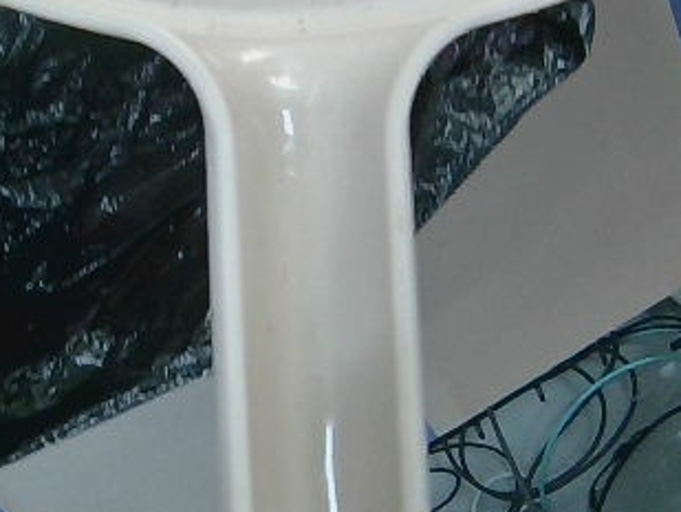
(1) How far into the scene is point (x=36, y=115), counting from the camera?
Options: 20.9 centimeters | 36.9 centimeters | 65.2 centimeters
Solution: 36.9 centimeters
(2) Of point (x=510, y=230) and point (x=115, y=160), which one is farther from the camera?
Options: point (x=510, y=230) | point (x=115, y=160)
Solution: point (x=510, y=230)
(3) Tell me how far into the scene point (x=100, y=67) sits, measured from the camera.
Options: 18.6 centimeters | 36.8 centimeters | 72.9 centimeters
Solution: 36.8 centimeters
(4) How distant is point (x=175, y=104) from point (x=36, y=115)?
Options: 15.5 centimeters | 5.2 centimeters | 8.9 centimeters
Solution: 5.2 centimeters
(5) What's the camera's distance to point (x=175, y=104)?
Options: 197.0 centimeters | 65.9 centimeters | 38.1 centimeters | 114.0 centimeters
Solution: 38.1 centimeters
